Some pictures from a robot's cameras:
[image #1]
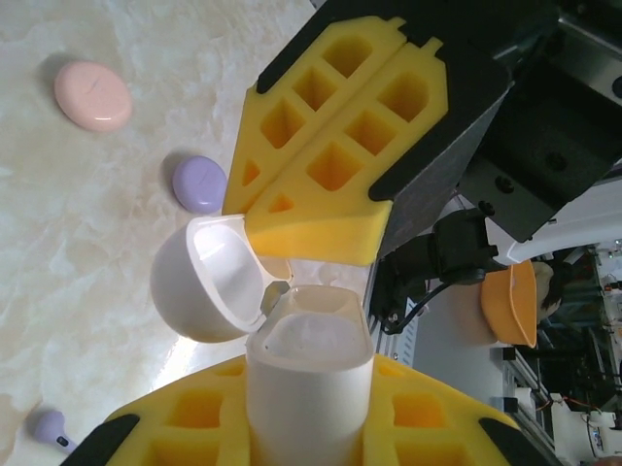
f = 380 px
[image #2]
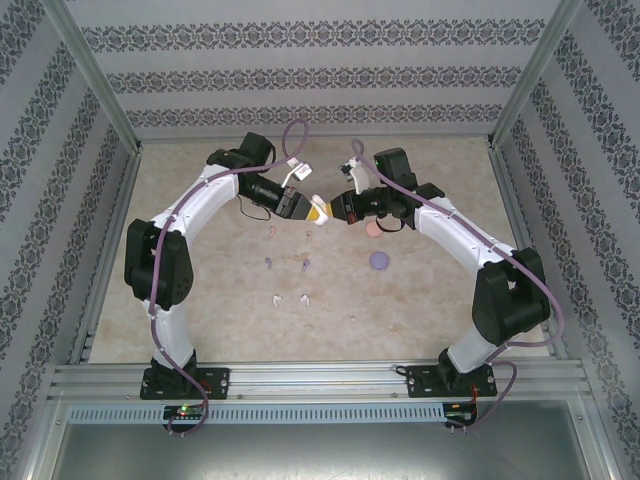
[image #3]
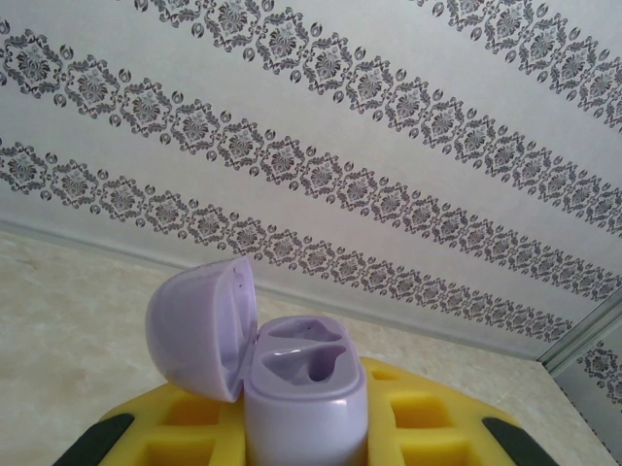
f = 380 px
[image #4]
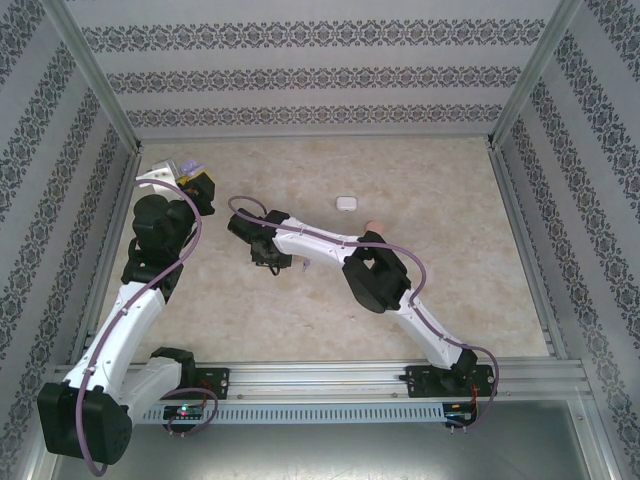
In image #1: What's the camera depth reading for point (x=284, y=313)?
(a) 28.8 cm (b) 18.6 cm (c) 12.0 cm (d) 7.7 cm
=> (d)
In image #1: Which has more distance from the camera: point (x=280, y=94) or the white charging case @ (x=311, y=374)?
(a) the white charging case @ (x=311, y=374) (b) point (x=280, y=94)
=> (b)
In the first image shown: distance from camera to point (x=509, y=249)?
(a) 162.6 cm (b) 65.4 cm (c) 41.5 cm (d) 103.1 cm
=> (c)
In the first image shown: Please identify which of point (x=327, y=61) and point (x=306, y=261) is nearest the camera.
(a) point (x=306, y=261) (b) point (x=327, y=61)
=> (b)
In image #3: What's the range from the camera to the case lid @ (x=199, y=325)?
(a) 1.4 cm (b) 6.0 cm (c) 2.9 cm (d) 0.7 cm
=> (b)
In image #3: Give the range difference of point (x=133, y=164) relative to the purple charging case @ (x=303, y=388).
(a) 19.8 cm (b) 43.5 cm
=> (b)
